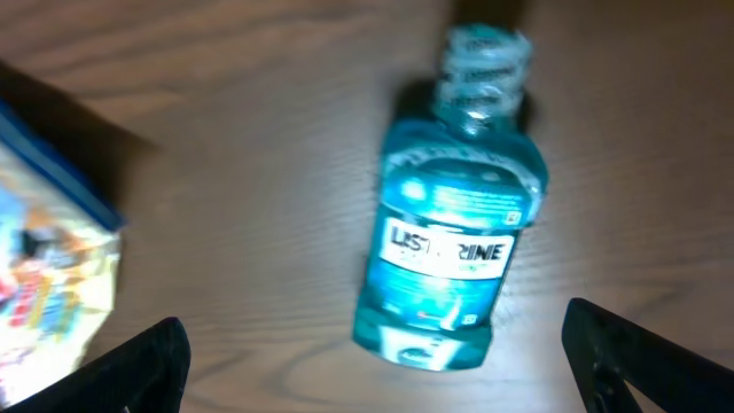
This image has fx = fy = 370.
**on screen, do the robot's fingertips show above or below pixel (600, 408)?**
above

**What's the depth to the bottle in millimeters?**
approx. 146 millimeters

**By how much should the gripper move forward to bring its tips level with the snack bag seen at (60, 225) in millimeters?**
approx. 84 millimeters

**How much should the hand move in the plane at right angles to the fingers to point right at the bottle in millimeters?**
right 39 millimeters and up 22 millimeters

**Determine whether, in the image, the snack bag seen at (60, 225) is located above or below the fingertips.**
above

